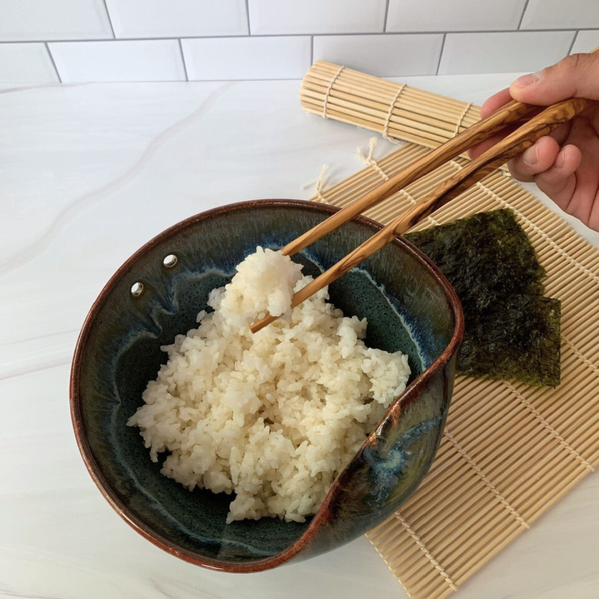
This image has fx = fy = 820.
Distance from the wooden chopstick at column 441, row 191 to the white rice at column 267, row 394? 0.111 meters.
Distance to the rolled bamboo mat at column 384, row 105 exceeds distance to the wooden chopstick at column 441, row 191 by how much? 0.159 meters.
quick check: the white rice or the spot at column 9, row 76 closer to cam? The white rice.
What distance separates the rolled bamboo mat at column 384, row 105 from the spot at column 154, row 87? 0.154 meters.
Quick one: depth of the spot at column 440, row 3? 0.477 meters.
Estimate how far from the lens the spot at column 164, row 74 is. 0.527 meters.
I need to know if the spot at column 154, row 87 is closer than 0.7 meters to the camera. Yes.
